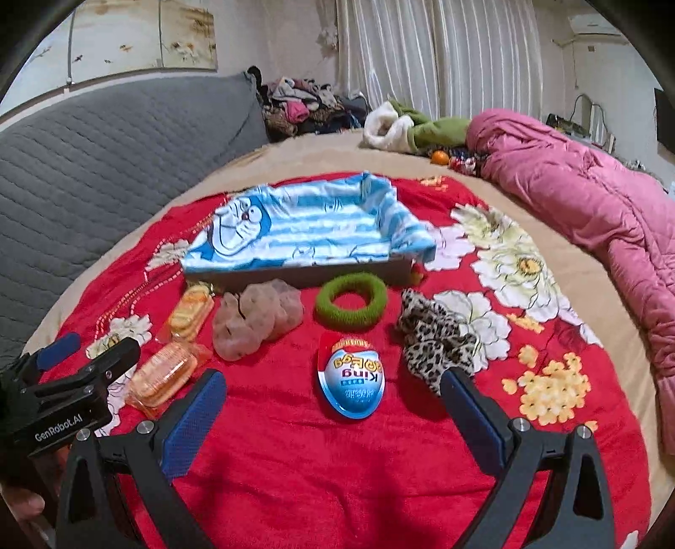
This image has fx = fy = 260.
**Question:** Check whether the spot at pixel (379,324) lies at a greater depth than the spot at pixel (483,236). Return JSON.
**Answer:** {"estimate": false}

**Question:** Of the two, the spot at pixel (265,206) and the spot at pixel (335,299), which is closest to the camera? Return JSON.
**Answer:** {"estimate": "spot at pixel (335,299)"}

**Question:** what is distance between the spot at pixel (483,236) and the spot at pixel (335,299)
I need it in centimetres. A rough figure will do. Return JSON.
**Answer:** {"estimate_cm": 28}

**Question:** Please estimate how far the spot at pixel (329,460) lies from the spot at pixel (379,324). I need it in centimetres. A rough figure will do. Return JSON.
**Answer:** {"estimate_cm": 14}

**Question:** please estimate depth for the spot at pixel (224,239)
I need it in centimetres. A rough figure will do. Return JSON.
**Answer:** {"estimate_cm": 41}

**Question:** Range to the spot at pixel (329,460)? I need it in centimetres. A rough figure will do. Return JSON.
**Answer:** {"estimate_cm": 15}

**Question:** Tell me the distance between the spot at pixel (224,239) and the spot at pixel (265,206). I need it in centimetres. A rough figure will do. Return JSON.
**Answer:** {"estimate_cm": 11}

